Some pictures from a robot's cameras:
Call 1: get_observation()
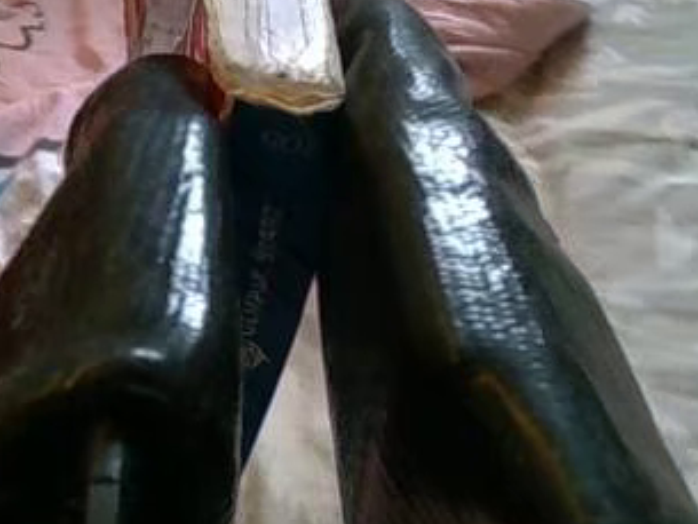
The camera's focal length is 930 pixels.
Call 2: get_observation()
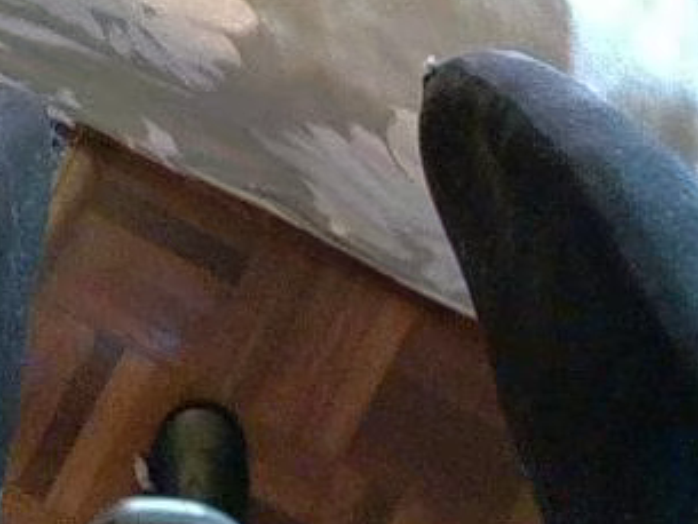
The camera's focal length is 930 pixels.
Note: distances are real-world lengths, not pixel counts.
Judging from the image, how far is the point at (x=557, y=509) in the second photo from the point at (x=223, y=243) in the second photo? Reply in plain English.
Roughly 628 mm in a straight line.

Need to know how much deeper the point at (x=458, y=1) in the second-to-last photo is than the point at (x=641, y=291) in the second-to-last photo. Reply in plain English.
Depth difference is 111 mm.

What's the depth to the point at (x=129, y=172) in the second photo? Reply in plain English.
It's 686 mm away.

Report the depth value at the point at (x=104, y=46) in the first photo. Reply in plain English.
The depth is 674 mm.

